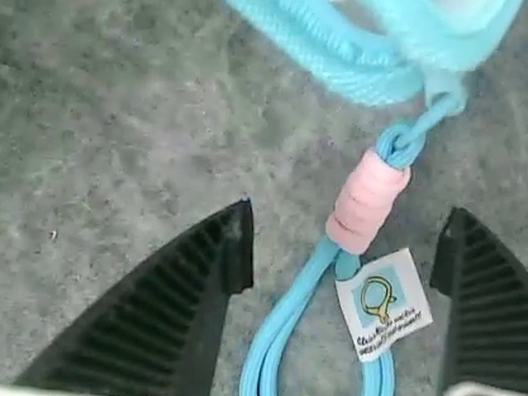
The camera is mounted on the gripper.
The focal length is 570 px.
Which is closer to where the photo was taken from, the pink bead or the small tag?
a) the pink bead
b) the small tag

a

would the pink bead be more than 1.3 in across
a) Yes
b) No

b

